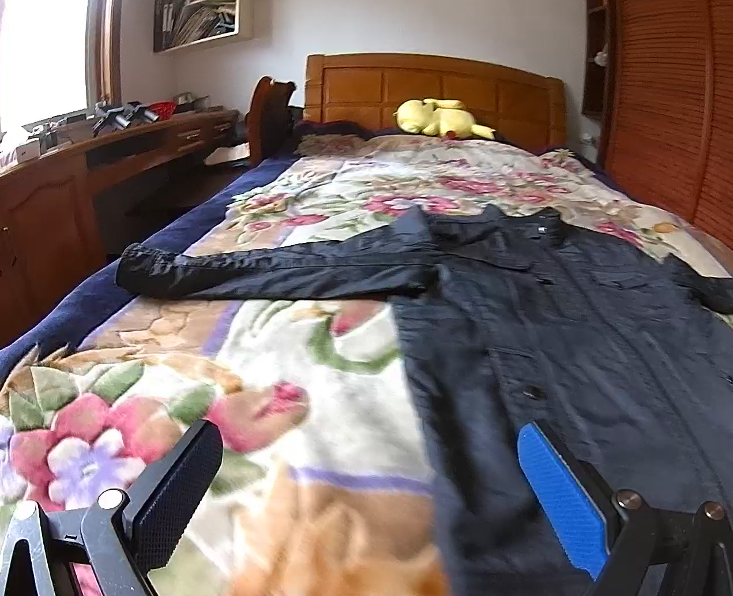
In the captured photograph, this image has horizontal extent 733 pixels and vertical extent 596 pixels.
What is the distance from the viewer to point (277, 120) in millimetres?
1277

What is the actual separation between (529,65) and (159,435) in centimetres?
216.3

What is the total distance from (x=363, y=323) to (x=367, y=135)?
1.400 meters

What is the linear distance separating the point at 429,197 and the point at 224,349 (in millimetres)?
621

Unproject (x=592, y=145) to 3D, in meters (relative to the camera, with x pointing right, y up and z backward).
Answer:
(1.309, 0.928, -1.632)

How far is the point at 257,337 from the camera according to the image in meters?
0.330

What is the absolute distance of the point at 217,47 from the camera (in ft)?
5.052

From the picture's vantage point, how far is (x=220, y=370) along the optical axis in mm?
284

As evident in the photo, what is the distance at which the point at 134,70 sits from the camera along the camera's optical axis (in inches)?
48.99

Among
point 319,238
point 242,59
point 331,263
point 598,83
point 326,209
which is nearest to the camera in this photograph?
point 331,263

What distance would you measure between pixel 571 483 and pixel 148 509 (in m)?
0.105

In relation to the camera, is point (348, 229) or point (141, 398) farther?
point (348, 229)

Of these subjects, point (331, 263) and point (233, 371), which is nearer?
point (233, 371)

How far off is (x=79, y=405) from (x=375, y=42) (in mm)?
1985

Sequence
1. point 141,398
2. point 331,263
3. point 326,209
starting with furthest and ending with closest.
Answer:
point 326,209 → point 331,263 → point 141,398

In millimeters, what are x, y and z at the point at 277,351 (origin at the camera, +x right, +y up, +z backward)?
(-81, -48, -313)

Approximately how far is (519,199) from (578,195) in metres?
0.258

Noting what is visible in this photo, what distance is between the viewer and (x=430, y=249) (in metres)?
0.455

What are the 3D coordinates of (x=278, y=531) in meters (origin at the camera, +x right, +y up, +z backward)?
(-0.045, -0.118, -0.149)

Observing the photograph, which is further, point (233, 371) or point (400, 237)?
point (400, 237)

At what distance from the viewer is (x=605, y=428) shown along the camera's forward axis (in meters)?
0.205

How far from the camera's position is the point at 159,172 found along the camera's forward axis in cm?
125.2

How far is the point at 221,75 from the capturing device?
1637mm
